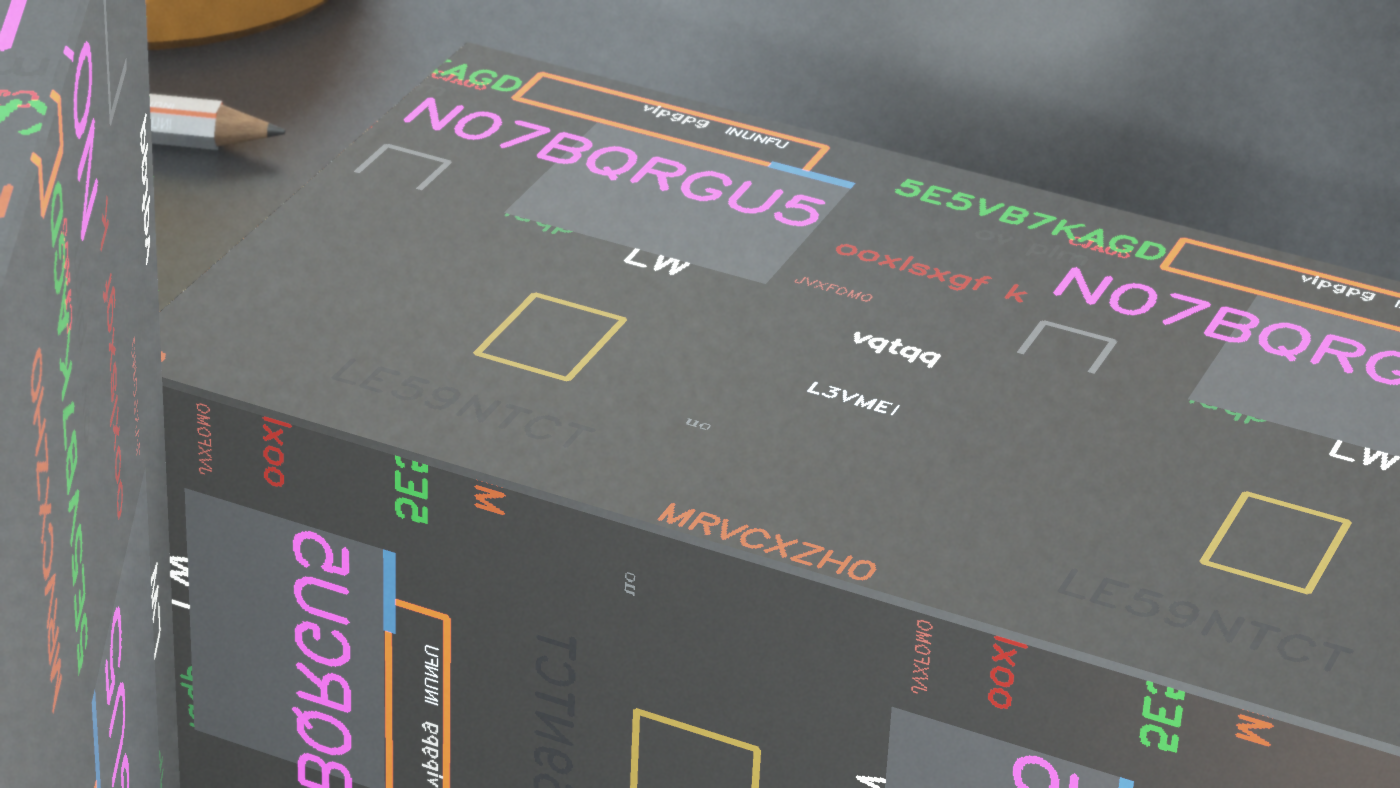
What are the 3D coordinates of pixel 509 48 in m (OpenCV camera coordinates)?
(-0.039, -0.071, 0.788)

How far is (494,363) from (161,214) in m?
0.212

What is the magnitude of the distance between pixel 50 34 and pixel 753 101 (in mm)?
351

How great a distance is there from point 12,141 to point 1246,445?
18.6 cm

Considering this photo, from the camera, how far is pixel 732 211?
568mm

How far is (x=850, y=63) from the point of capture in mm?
788

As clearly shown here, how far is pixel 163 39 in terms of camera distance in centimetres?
77.6

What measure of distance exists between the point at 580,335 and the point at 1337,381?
0.347ft

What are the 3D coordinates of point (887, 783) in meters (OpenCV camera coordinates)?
(0.025, 0.051, 0.503)

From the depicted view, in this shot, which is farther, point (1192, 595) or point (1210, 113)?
point (1210, 113)

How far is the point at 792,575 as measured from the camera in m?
0.492

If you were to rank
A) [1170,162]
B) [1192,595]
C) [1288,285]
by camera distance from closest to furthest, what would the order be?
[1192,595] < [1288,285] < [1170,162]

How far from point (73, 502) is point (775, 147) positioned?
0.562 ft

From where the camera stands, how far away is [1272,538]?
0.502 m

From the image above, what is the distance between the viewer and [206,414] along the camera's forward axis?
523mm

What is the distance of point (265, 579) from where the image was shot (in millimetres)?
533

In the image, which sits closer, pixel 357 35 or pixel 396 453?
pixel 396 453

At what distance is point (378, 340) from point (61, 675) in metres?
0.107

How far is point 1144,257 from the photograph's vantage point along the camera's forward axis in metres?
0.561

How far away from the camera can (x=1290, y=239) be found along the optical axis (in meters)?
0.735

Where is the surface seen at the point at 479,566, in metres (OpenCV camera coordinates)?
(-0.030, 0.023, 0.515)

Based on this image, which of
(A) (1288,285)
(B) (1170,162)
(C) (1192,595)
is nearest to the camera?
(C) (1192,595)
